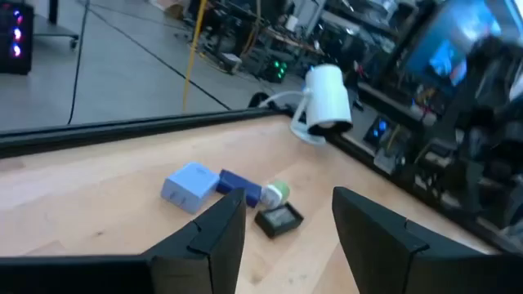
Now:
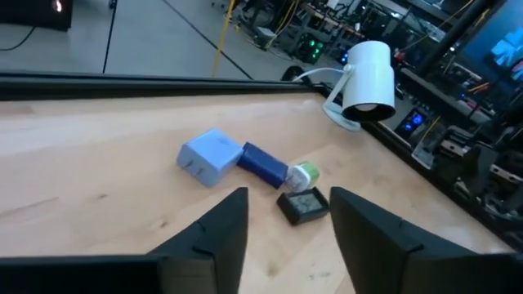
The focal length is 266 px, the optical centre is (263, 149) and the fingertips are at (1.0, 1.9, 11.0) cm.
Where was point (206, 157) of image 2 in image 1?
[188, 187]
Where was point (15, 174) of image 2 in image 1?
[17, 224]
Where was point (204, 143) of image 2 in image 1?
[184, 175]
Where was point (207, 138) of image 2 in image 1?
[187, 170]
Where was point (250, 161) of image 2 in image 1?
[227, 186]
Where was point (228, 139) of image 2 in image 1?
[205, 168]
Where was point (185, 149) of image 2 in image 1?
[168, 183]
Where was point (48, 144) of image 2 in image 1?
[42, 194]
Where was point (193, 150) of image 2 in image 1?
[175, 183]
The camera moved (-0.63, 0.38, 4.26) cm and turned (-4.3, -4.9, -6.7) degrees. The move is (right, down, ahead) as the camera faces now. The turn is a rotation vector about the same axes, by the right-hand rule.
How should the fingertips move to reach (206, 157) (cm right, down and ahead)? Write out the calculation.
Match in image 1: (188, 187)
Lens distortion: small
Corrected for the turn = (188, 187) rotated by (4.3, 4.9, 6.7) degrees = (210, 159)
Parallax in x = 210 - 206 = 4 px, too small to triangulate
Depth by eye ≈ 25.9 cm
Right of the camera = (x - centre x) · depth / focal length = (206 - 263) · 25.9 / 266 = -5.5 cm
Down from the camera = (y - centre y) · depth / focal length = (157 - 149) · 25.9 / 266 = 0.8 cm
Offset = (right, down, depth) - fingertips = (-5.5, 0.8, 25.9) - (1.0, 1.9, 11.0) = (-6.5, -1.1, 14.9) cm
If I closed now, would that point be between the fingertips? no
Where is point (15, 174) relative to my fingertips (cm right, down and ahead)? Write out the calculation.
Match in image 1: (17, 224)
Lens distortion: small
Corrected for the turn = (17, 224) rotated by (4.3, 4.9, 6.7) degrees = (54, 173)
Parallax in x = 54 - 15 = 39 px
Pixels from centre = 54 - 263 = -209 px
Depth = (focal length · move right - pixels from centre · move ahead) / parallax = (266 · (-0.63) - (-209) · 4.26) / 39 = (-167.58 - (-890.34)) / 39 = 722.76 / 39 = 18.5 cm
Right of the camera ≈ -17.5 cm
Down from the camera ≈ 1.7 cm
Offset = (right, down, depth) - fingertips = (-17.5, 1.7, 18.5) - (1.0, 1.9, 11.0) = (-18.5, -0.2, 7.5) cm
If I closed now, would that point be between the fingertips? no
